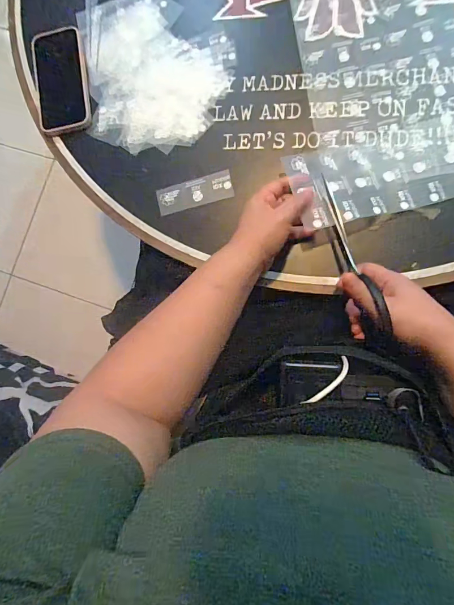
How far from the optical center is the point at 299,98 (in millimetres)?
461

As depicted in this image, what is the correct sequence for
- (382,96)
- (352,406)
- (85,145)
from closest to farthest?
(352,406) < (382,96) < (85,145)

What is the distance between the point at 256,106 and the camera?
47.0cm

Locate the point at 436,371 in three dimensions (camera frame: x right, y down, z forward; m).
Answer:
(0.190, 0.063, 0.318)

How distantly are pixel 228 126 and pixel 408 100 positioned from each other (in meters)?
0.229

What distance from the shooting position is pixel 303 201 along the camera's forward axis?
39.5 centimetres

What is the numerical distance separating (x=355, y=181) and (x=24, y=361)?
1040 millimetres

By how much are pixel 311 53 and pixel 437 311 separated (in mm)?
373

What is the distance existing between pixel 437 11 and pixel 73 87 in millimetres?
498

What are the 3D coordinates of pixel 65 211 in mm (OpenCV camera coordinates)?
(-567, -320, 1230)

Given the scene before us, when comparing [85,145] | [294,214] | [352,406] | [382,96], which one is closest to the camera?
[352,406]

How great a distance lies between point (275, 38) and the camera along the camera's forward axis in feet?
1.558

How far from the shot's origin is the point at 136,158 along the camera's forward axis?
0.488 metres

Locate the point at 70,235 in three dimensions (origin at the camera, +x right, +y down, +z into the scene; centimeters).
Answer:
(-56.4, -24.2, 126.0)

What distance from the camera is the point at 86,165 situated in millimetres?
496

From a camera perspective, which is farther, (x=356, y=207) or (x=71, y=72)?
(x=71, y=72)

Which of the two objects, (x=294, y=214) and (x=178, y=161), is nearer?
(x=294, y=214)

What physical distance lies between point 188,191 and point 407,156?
280mm

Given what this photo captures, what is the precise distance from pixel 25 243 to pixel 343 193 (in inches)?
44.68

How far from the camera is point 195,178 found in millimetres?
474

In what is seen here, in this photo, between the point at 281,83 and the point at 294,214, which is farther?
the point at 281,83

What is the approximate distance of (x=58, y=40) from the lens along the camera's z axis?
50.7 cm

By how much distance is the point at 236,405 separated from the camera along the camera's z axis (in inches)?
13.45
